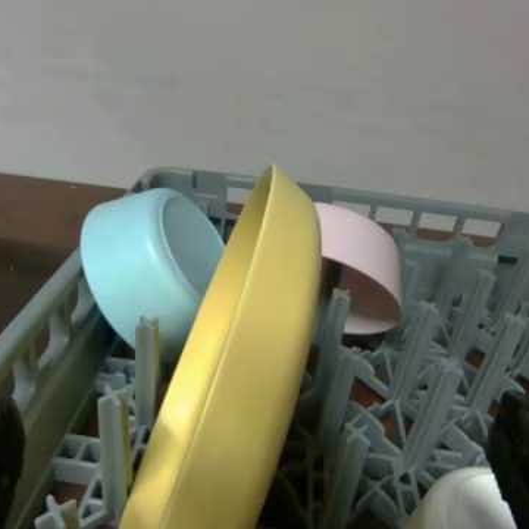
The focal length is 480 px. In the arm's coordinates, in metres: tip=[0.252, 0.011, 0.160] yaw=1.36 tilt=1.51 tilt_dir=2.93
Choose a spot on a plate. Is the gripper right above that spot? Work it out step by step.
Plate: pixel (240, 366)
Spot straight below the gripper: (241, 501)
Offset right in the image ≈ -0.001 m
Offset up in the image ≈ 0.021 m
Image right, in the arm's axes = (cos(yaw), sin(yaw)) = (cos(1.36), sin(1.36)) = (0.209, 0.978)
Image up, in the arm's axes = (-sin(yaw), cos(yaw)) = (-0.978, 0.209)
Move = offset right · image right + offset up · image up = -0.001 · (0.209, 0.978) + 0.021 · (-0.978, 0.209) = (-0.021, 0.003) m
New position = tip + move = (0.252, 0.011) + (-0.021, 0.003) = (0.231, 0.014) m
Length of the move = √((-0.021)² + 0.003²) = 0.021 m
Lined up (within 0.02 m)? 0.021 ≥ 0.02, so no
